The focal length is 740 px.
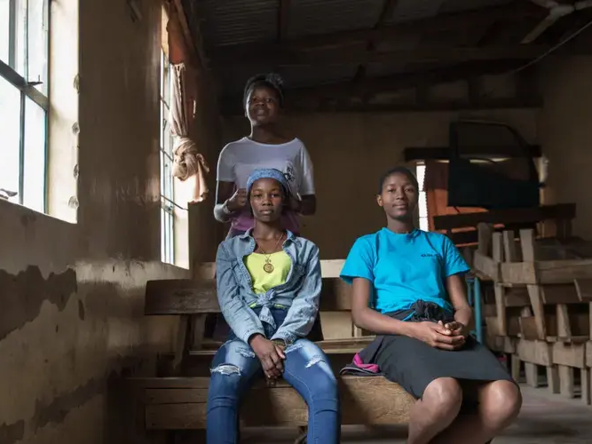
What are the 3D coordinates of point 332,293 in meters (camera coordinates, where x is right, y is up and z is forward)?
(0.15, -0.29, 3.00)

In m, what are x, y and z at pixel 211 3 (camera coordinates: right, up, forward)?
(-0.70, 1.82, 6.16)

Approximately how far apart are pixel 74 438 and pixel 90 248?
0.62m

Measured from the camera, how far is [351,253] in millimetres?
2680

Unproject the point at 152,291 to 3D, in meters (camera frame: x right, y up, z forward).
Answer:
(-0.61, -0.29, 3.13)

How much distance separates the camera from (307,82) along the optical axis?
932 cm

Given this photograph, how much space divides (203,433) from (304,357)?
146 centimetres

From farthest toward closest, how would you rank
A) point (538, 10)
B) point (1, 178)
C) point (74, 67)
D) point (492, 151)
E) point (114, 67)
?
1. point (492, 151)
2. point (538, 10)
3. point (114, 67)
4. point (74, 67)
5. point (1, 178)

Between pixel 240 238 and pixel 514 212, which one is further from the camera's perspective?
pixel 514 212

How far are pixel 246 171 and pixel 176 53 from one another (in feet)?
7.04

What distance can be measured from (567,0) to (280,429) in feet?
18.2

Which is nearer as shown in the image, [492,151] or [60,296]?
[60,296]

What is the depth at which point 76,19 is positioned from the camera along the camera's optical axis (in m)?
2.49

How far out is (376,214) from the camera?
31.6ft

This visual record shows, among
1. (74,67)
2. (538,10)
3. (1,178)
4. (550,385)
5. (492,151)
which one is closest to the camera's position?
(1,178)

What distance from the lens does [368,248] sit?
267 centimetres

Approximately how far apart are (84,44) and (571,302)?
3408 millimetres

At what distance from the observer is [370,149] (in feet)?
32.1

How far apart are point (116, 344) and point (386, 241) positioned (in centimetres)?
112

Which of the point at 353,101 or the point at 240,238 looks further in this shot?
the point at 353,101

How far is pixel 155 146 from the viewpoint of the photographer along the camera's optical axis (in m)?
3.94

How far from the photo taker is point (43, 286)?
78.9 inches

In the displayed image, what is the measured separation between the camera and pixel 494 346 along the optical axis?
5919 millimetres
